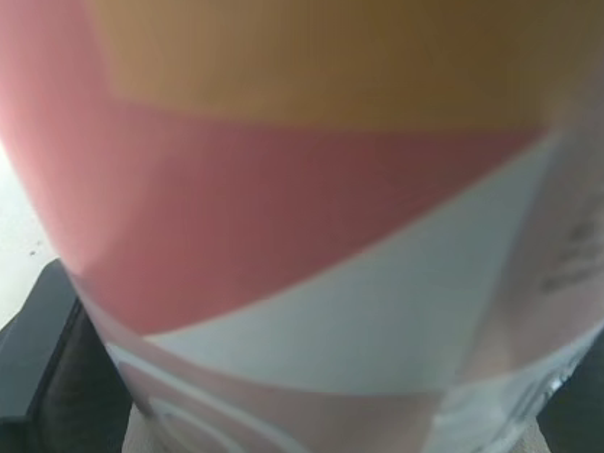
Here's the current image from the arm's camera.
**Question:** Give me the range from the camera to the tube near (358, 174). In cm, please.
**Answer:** 4.3 centimeters

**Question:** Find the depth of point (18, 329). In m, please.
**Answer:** 0.062 meters

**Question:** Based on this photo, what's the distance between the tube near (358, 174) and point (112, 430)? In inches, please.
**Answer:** 1.9 inches

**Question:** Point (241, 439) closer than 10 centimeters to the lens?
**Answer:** Yes

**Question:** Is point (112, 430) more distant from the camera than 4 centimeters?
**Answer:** Yes

